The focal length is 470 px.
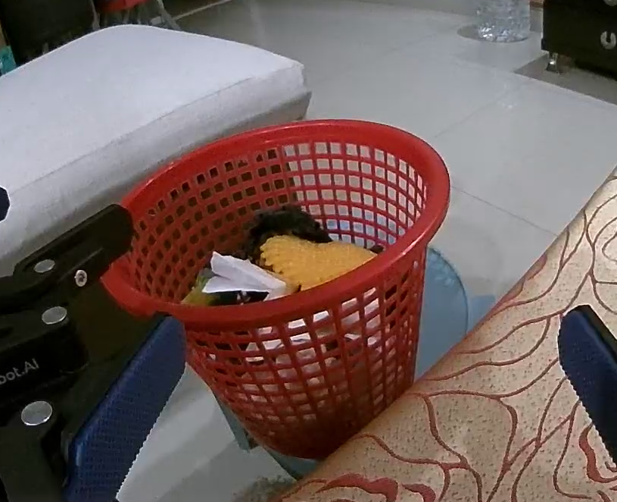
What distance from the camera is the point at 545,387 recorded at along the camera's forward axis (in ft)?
0.684

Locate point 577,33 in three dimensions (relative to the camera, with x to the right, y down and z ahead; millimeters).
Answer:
(833, -666, 1168)

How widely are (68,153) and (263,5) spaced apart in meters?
2.874

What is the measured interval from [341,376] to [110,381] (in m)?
0.172

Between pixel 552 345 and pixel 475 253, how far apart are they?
25.72 inches

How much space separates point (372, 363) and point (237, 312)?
0.095 meters

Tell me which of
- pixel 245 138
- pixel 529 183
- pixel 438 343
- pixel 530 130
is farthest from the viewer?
pixel 530 130

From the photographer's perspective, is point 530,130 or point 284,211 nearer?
point 284,211

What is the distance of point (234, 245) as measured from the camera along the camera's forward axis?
1.230 ft

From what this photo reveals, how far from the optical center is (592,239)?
271mm

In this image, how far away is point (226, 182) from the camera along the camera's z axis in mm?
355

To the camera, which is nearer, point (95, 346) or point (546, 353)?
point (95, 346)

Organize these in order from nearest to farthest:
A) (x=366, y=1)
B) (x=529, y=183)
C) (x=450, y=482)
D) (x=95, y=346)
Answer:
(x=95, y=346), (x=450, y=482), (x=529, y=183), (x=366, y=1)

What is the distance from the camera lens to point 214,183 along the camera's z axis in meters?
0.353

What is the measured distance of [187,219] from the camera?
34.2cm

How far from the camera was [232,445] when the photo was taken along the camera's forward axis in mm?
642

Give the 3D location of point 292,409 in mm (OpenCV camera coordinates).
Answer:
(-11, 91, 259)

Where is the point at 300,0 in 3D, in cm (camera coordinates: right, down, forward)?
(-8.9, -164.3, 278.3)

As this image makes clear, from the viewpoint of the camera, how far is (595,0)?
104.9 centimetres

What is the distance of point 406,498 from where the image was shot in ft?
0.610

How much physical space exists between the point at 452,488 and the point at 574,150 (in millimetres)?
1079

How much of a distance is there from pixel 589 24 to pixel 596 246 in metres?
1.274

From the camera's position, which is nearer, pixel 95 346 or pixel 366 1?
pixel 95 346
